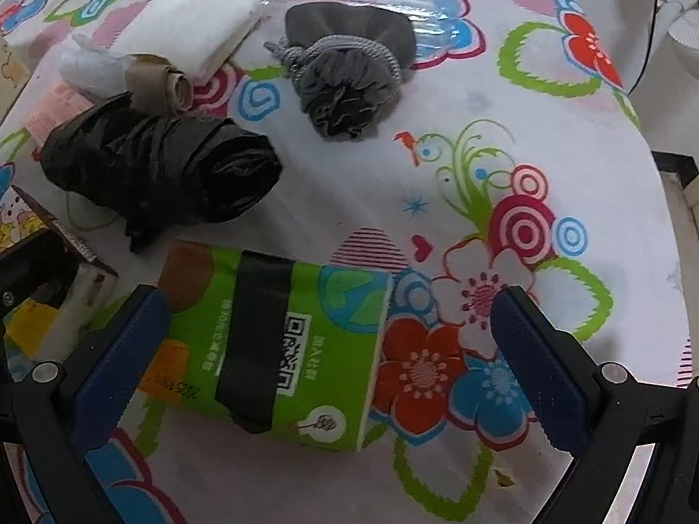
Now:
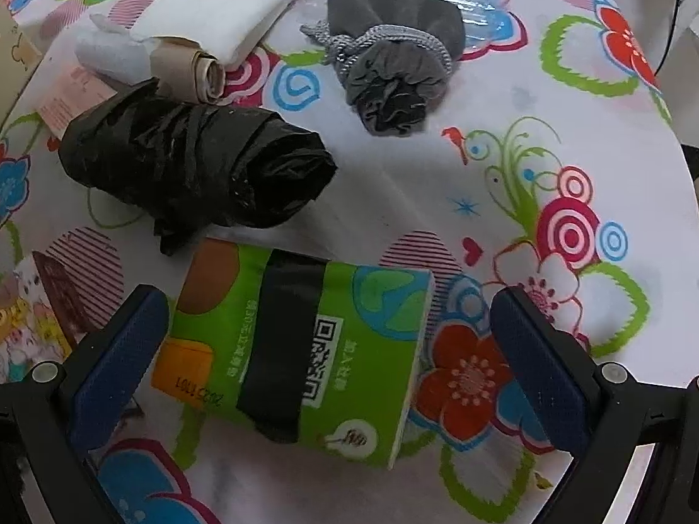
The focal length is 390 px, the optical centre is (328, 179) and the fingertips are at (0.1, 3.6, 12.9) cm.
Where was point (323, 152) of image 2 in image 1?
[269, 153]
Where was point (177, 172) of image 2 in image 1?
[144, 175]
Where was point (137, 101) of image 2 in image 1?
[110, 112]
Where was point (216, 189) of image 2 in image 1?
[174, 189]
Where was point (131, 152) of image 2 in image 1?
[102, 157]
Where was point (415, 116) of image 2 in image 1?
[362, 120]
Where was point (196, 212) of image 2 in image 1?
[162, 213]
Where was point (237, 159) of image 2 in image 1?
[190, 158]
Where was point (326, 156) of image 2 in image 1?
[271, 156]
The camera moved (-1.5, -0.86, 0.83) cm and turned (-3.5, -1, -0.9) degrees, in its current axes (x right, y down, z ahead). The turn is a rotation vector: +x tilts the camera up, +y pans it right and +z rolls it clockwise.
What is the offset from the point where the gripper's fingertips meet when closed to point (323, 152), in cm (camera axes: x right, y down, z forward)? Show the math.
Same point in image 1: (269, 153)
Lens distortion: small
With the camera's turn undone = (269, 153) rotated by (3.5, 1, 0.9) degrees = (276, 128)
Disparity in x = 276 − 323 = -47 px
Pixels from centre = 276 − 328 = -52 px
Depth = (focal length × move right − pixels from centre × move ahead) / disparity = (390 × (-1.5) − (-52) × 0.83) / (-47) = (-585 − (-43.16)) / (-47) = -541.84 / (-47) = 11.5 cm
Right of the camera = (x − centre x) × depth / focal length = (323 − 328) × 11.5 / 390 = -0.1 cm
Down from the camera = (y − centre y) × depth / focal length = (152 − 179) × 11.5 / 390 = -0.8 cm
From the fingertips = (right, down, depth) − fingertips = (-0.1, -0.8, 11.5) − (0.1, 3.6, 12.9) = (-0.2, -4.4, -1.4) cm
Would the fingertips close on that exact spot? no
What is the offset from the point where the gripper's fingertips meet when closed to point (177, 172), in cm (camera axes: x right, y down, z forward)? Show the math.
Same point in image 1: (144, 175)
Lens distortion: too large to triangulate
Depth by eye ≈ 12.7 cm
Right of the camera ≈ -5.2 cm
Down from the camera ≈ -0.2 cm
From the fingertips = (right, down, depth) − fingertips = (-5.2, -0.2, 12.7) − (0.1, 3.6, 12.9) = (-5.3, -3.8, -0.2) cm
Would the fingertips close on that exact spot? no
